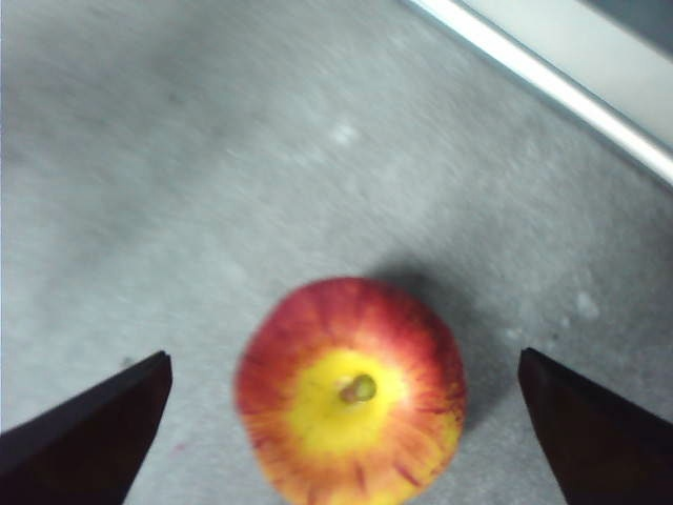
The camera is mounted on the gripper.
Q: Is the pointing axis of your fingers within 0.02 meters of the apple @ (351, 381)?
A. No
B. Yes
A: B.
